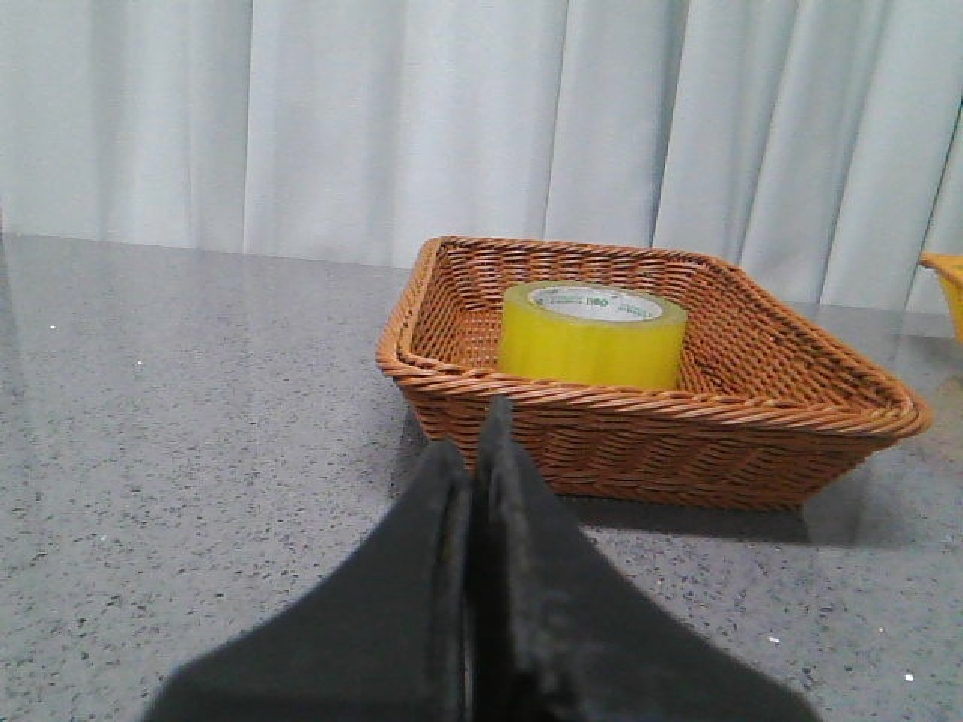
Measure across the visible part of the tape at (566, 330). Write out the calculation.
Actual span ≈ 10.4 cm
Opposite edges: (502, 324), (682, 343)
Apparent span = √((682 − 502)² + (343 − 324)²) = 181 px
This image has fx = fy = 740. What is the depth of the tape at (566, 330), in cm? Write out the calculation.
Depth = focal length × actual span ÷ apparent span = 740 × 10.4 ÷ 181 = 42.5 cm
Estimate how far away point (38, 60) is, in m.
0.727
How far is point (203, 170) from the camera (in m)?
0.758
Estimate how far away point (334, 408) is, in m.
0.424
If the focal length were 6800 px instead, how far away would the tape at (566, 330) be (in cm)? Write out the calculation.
Depth = focal length × actual span ÷ apparent span = 6800 × 10.4 ÷ 181 = 390.7 cm
